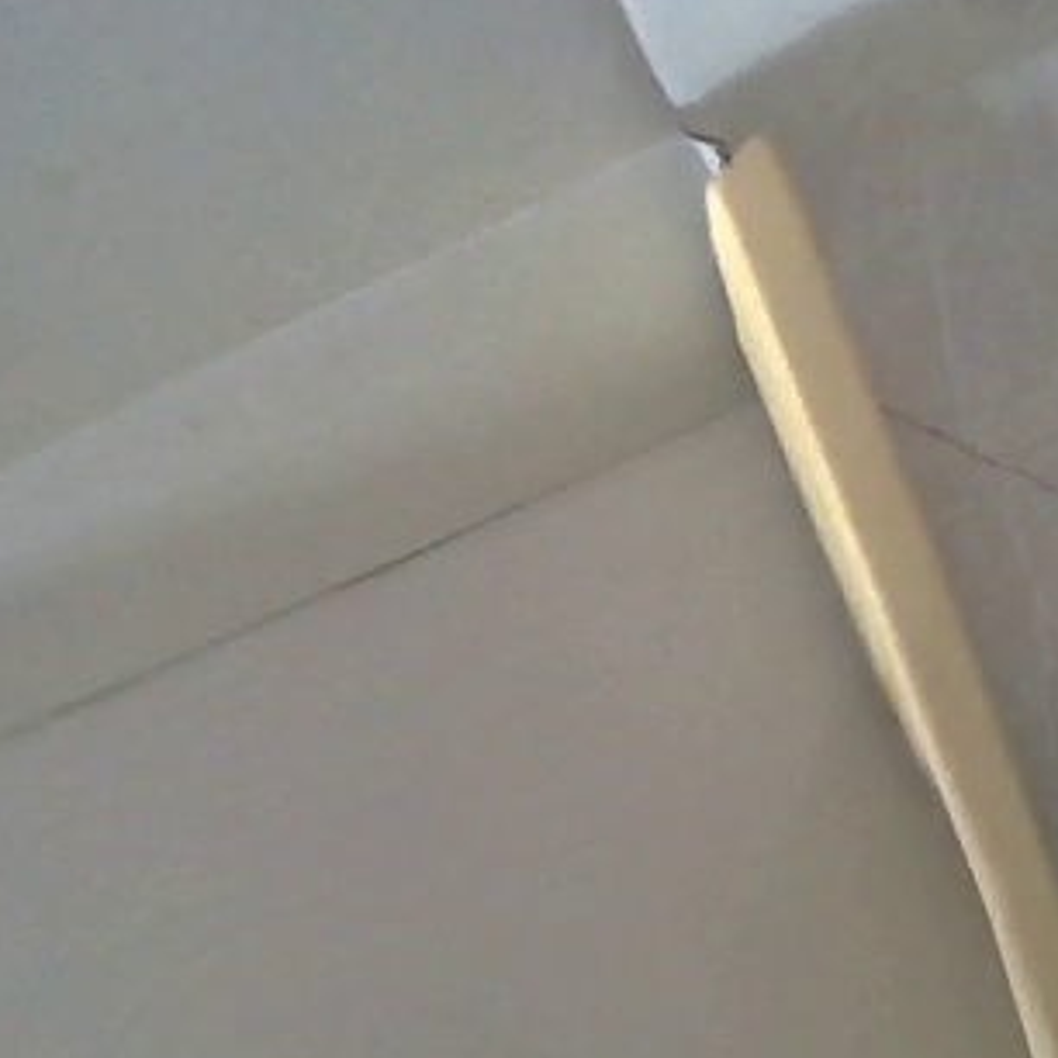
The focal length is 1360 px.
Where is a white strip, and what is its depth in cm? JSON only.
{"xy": [554, 340], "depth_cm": 16.2}
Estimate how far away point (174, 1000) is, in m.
0.17
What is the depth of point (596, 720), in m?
0.16
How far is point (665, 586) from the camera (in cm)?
15.8
